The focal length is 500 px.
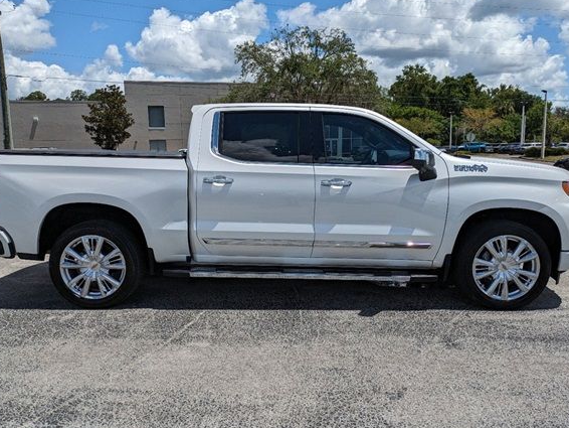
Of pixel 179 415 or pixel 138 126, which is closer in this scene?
pixel 179 415

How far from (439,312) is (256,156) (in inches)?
89.5

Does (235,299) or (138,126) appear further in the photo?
(138,126)

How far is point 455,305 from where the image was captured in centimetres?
496

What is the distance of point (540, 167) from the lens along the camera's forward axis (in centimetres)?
487

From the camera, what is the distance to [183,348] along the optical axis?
398 cm

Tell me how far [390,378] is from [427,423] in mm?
556

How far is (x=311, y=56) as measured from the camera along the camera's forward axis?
3773 centimetres

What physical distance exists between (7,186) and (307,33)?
36.0 metres

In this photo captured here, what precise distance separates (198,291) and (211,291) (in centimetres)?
14

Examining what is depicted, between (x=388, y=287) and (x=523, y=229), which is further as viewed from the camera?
(x=388, y=287)

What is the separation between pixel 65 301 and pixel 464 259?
3.92 m

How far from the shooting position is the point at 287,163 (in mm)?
4705

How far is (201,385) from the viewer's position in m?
3.42

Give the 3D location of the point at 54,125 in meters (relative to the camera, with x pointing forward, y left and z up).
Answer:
(43.61, 19.78, 7.62)

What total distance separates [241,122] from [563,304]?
3.67 meters

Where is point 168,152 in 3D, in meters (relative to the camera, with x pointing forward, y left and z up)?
(5.18, 1.19, 0.63)

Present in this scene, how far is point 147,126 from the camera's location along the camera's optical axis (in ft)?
144

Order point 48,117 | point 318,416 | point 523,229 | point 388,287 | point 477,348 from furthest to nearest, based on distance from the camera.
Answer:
point 48,117 → point 388,287 → point 523,229 → point 477,348 → point 318,416

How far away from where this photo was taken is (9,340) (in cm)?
414

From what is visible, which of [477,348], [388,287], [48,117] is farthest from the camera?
[48,117]

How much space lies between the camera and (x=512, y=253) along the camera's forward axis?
4707 mm

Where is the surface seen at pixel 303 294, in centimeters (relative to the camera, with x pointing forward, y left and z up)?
(529, -20, -84)
